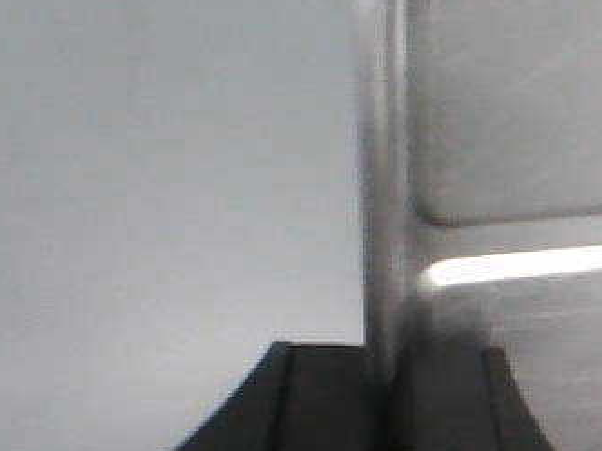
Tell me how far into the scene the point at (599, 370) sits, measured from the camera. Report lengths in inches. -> 5.1 inches
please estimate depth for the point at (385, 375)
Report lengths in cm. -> 10.7 centimeters
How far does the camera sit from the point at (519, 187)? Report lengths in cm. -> 11.7 centimeters
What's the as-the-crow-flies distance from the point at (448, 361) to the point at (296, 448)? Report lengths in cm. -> 2.5 centimeters
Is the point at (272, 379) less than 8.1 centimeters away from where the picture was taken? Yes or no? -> no
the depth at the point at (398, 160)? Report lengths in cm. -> 11.2 centimeters
